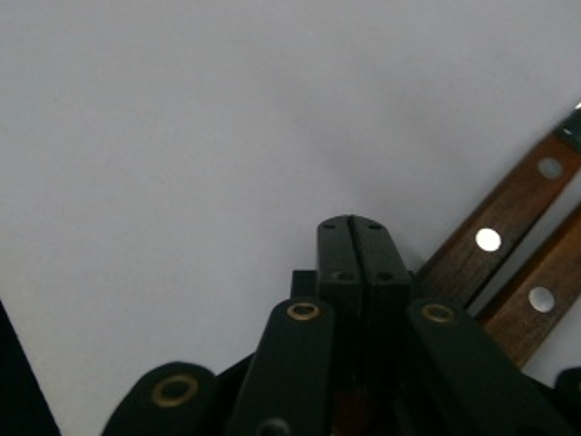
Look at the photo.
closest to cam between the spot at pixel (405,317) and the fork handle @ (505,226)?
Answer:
The nearer one is the spot at pixel (405,317).
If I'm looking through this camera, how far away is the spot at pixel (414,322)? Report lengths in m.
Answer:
Roughly 0.065 m.
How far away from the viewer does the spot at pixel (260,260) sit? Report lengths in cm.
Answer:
Estimated at 11.5 cm.
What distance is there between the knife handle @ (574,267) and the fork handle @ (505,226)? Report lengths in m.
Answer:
Around 0.020 m.
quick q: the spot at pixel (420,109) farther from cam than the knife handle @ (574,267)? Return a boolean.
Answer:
true
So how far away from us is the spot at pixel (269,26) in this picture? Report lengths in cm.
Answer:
Depth: 13.8 cm.
